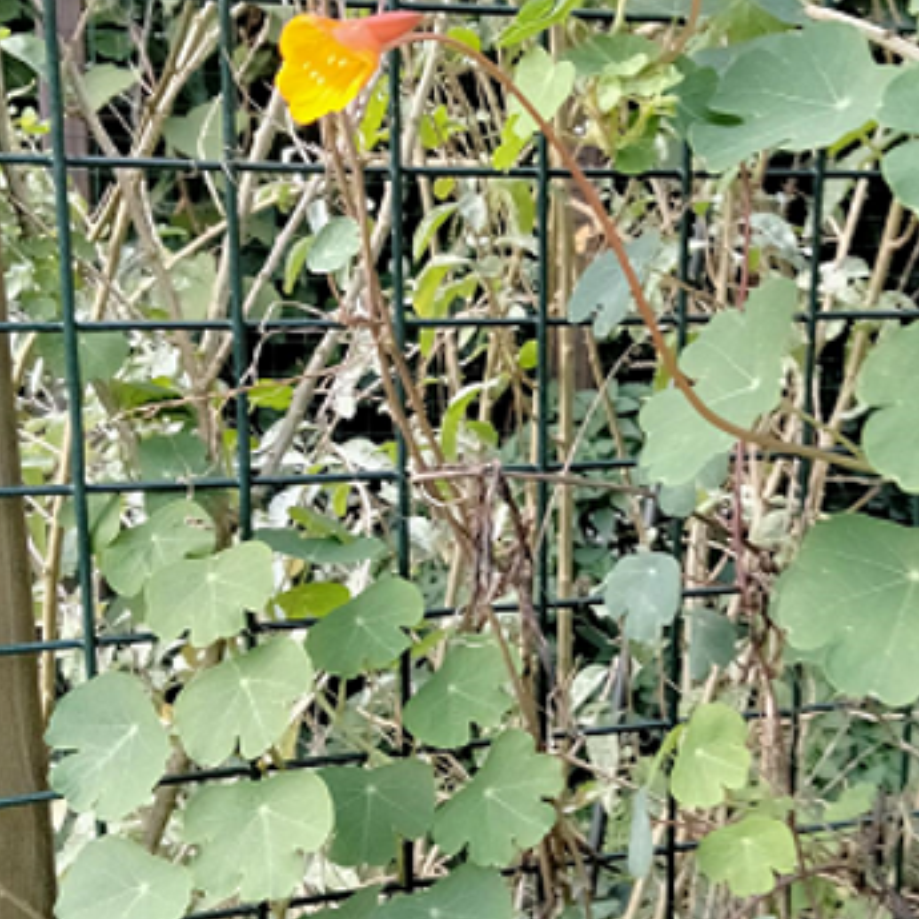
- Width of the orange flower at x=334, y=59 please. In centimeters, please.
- 2.3 cm
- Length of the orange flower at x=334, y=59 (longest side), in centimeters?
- 3.8 cm
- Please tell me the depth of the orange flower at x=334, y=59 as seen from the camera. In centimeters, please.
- 44.5 cm
